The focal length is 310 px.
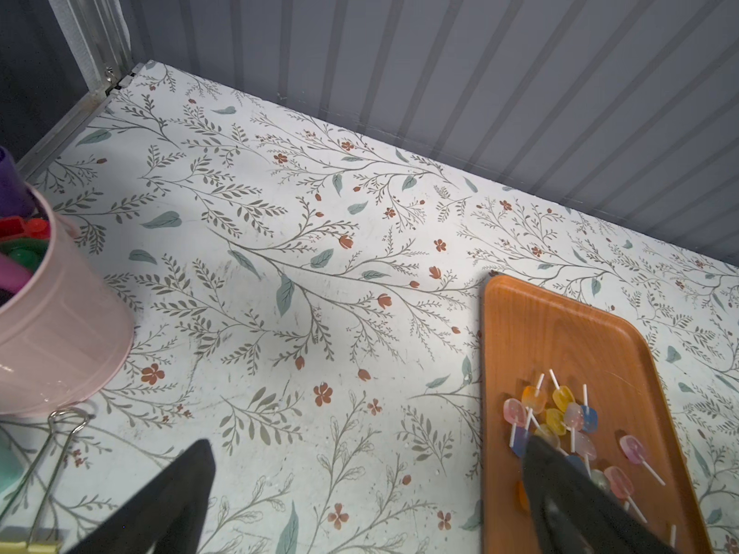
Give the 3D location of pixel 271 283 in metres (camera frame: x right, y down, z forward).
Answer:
(-0.091, 0.006, 0.288)

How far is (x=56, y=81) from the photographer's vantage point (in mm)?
334

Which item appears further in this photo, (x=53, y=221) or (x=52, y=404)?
(x=52, y=404)

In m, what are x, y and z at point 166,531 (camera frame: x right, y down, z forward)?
(-0.049, 0.057, 0.074)

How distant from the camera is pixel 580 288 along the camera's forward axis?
406 mm

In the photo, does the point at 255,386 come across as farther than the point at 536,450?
Yes

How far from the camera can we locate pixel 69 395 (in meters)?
0.20

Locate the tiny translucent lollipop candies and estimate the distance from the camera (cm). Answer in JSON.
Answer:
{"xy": [560, 422], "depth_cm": 29.3}

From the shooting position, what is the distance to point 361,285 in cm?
31.4

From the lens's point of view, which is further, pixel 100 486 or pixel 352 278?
pixel 352 278

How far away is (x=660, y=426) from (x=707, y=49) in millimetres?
371

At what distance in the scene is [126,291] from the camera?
24.9cm

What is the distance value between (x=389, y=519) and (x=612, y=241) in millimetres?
483

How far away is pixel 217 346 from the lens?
0.819 ft

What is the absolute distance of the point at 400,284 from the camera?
0.33m

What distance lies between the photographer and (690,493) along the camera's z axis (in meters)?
0.30

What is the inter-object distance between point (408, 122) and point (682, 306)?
0.46 meters

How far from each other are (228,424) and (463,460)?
0.19m
